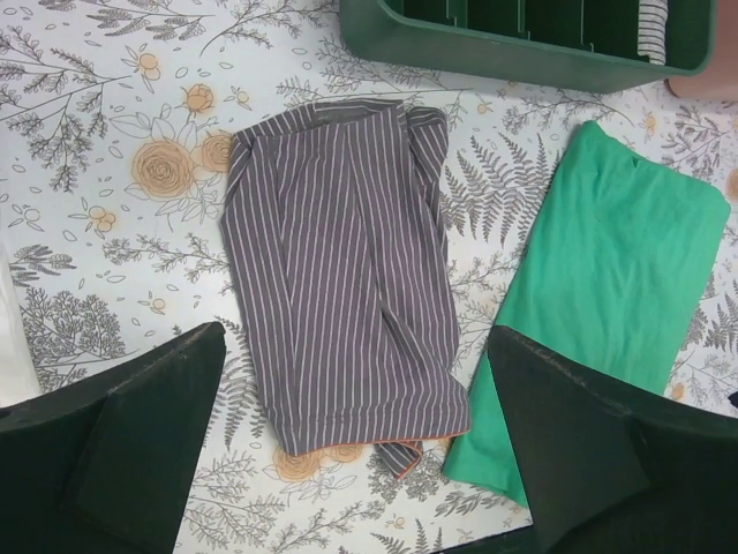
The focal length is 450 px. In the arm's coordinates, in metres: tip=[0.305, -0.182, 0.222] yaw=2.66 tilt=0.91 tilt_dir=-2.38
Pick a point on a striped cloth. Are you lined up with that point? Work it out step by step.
Striped cloth: pixel (647, 20)
Spot straight below the gripper: (257, 297)
Gap right in the image ≈ 0.305 m
Gap up in the image ≈ 0.225 m
Image right, in the arm's axes = (cos(yaw), sin(yaw)) = (cos(2.66), sin(2.66)) = (-0.886, 0.463)
Image up, in the arm's axes = (-sin(yaw), cos(yaw)) = (-0.463, -0.886)
Move = gap right × image right + gap up × image up = 0.305 × (-0.886, 0.463) + 0.225 × (-0.463, -0.886) = (-0.374, -0.058) m
Target = tip + move = (0.305, -0.182) + (-0.374, -0.058) = (-0.069, -0.240) m
Distance to move = √((-0.374)² + (-0.058)²) = 0.378 m
Lined up (within 0.02 m)? 0.378 ≥ 0.02, so no
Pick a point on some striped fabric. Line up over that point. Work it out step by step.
Striped fabric: pixel (334, 233)
Spot straight below the gripper: (257, 297)
Gap right in the image ≈ 0.056 m
Gap up in the image ≈ 0.046 m
Image right, in the arm's axes = (cos(yaw), sin(yaw)) = (cos(2.66), sin(2.66)) = (-0.886, 0.463)
Image up, in the arm's axes = (-sin(yaw), cos(yaw)) = (-0.463, -0.886)
Move = gap right × image right + gap up × image up = 0.056 × (-0.886, 0.463) + 0.046 × (-0.463, -0.886) = (-0.071, -0.015) m
Target = tip + move = (0.305, -0.182) + (-0.071, -0.015) = (0.234, -0.197) m
Distance to move = √((-0.071)² + (-0.015)²) = 0.073 m
Lined up before moving (within 0.02 m)? 0.073 ≥ 0.02, so no
